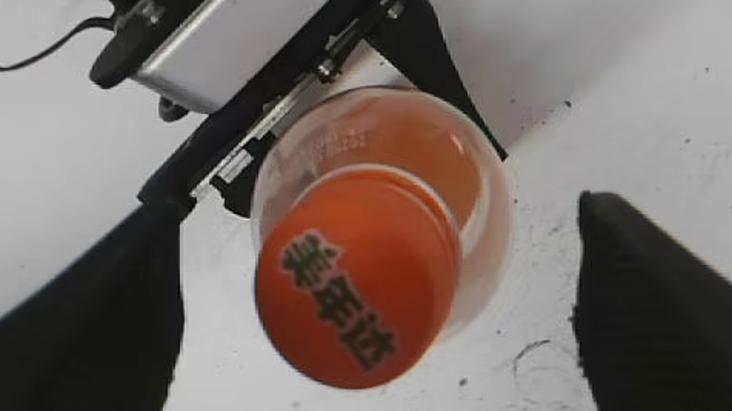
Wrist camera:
Is the orange cap near (359, 267) less than 0.07 m wide from edge to edge? (yes/no)
Yes

Express, in the camera's frame, the shift needed to bring the bottle near (382, 205) to the location of the orange cap near (359, 267): left/right, up/down, forward/back. Roughly is fine.
Left: 0.00 m; down: 0.01 m; back: 0.00 m

